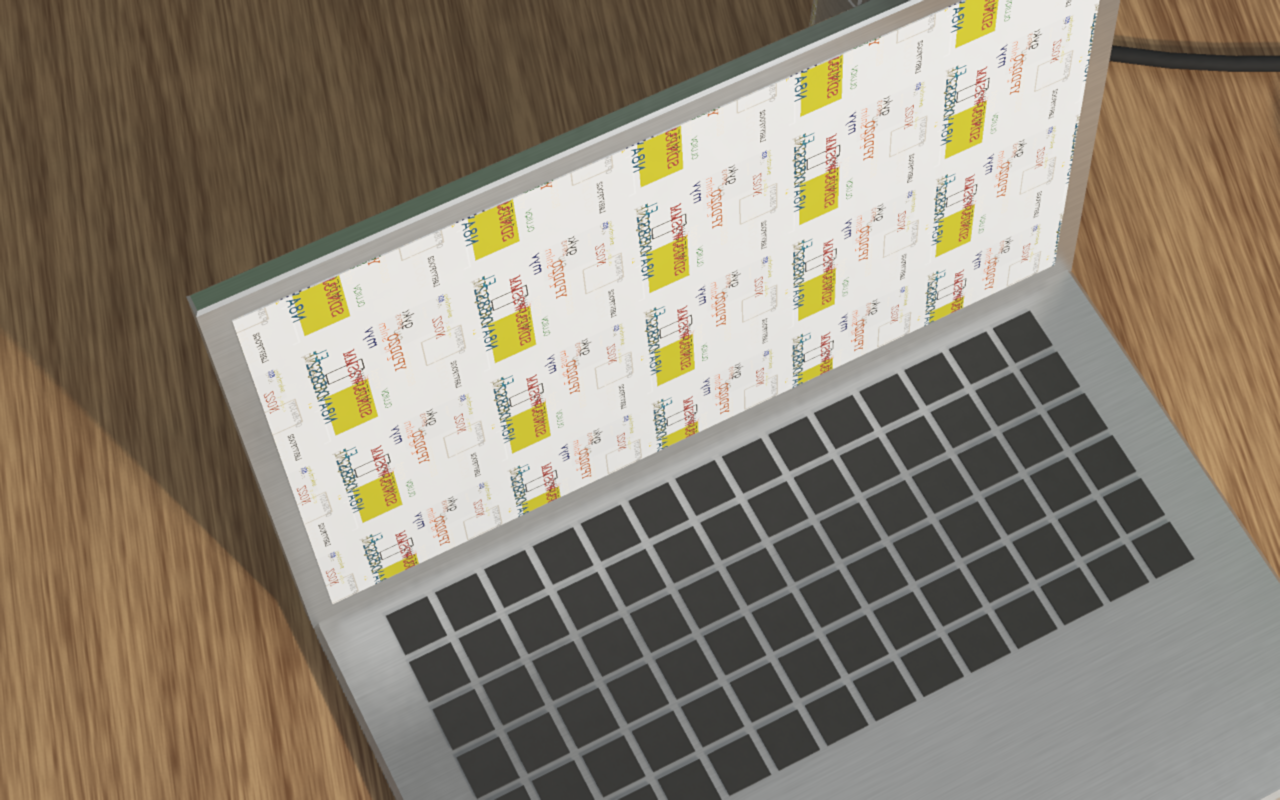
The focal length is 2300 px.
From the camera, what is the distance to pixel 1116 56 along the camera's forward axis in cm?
91.3

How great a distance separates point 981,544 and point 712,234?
0.165 m

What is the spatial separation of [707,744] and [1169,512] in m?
0.187

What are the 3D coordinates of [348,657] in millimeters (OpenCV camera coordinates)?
(-101, 89, 794)

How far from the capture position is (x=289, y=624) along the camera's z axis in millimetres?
812

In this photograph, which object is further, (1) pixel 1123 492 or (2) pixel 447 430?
(1) pixel 1123 492

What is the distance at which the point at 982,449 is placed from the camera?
831mm

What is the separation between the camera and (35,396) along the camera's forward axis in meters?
0.848

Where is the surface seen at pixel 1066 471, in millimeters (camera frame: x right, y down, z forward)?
(153, 26, 827)

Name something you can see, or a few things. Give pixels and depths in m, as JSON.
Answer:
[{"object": "laptop", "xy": [761, 450], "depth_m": 0.829}]

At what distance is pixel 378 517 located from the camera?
30.12 inches

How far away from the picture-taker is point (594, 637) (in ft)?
2.618

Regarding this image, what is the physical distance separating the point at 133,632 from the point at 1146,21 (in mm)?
463

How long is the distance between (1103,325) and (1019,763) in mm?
173

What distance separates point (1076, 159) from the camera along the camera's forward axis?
80.5 cm

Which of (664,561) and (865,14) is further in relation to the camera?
(664,561)

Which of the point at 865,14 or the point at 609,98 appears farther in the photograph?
the point at 609,98

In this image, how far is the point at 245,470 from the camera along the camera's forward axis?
0.837m
